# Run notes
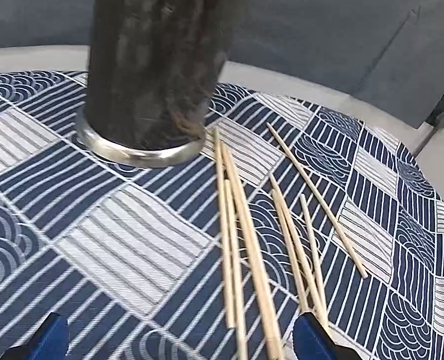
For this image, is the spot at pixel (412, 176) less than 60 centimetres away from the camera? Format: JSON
{"result": true}
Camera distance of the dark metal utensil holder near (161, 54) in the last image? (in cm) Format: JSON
{"result_cm": 17.9}
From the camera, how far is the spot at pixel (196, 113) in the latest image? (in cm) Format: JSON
{"result_cm": 23.0}
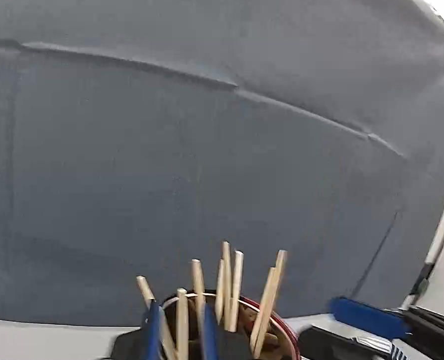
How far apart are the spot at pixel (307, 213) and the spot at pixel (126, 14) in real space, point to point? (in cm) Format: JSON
{"result_cm": 31.1}
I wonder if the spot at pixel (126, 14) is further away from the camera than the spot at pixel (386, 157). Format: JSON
{"result": false}
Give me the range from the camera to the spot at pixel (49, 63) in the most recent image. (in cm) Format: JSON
{"result_cm": 22.6}
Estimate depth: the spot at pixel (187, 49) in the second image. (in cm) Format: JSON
{"result_cm": 27.1}
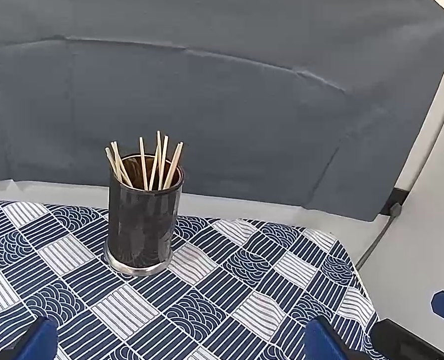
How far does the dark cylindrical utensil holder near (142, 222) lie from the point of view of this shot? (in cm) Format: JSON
{"result_cm": 40.9}
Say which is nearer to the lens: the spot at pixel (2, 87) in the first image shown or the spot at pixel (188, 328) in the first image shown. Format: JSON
{"result": "spot at pixel (188, 328) in the first image shown"}
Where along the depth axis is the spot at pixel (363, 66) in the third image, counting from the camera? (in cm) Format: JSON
{"result_cm": 55.0}
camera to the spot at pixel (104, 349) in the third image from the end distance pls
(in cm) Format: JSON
{"result_cm": 12.9}
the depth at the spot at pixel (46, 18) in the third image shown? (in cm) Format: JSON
{"result_cm": 41.0}
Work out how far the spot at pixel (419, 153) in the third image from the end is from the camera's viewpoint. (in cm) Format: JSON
{"result_cm": 67.6}
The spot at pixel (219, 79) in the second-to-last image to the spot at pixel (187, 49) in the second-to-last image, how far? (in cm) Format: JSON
{"result_cm": 4.4}
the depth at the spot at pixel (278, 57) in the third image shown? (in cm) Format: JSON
{"result_cm": 52.7}
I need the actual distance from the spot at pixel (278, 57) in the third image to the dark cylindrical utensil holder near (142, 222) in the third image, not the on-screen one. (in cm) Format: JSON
{"result_cm": 37.5}
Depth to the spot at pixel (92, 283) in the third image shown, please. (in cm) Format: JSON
{"result_cm": 41.1}
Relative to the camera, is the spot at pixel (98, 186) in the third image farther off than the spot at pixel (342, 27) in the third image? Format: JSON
{"result": true}
